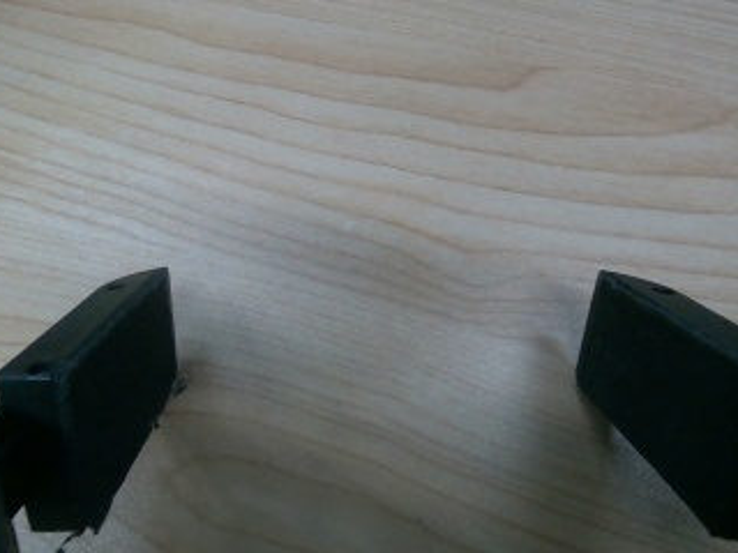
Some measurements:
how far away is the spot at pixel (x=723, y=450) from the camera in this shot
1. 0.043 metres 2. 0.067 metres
2.

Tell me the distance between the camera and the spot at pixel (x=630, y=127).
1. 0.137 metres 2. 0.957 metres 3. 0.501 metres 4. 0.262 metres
1.

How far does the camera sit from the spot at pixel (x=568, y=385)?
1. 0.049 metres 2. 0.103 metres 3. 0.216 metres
2.

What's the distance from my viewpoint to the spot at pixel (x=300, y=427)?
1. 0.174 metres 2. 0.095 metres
2.

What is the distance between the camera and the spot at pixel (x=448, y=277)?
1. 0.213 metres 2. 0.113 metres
2.

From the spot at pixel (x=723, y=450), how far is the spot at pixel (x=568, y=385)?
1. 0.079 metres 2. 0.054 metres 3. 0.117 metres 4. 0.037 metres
4.

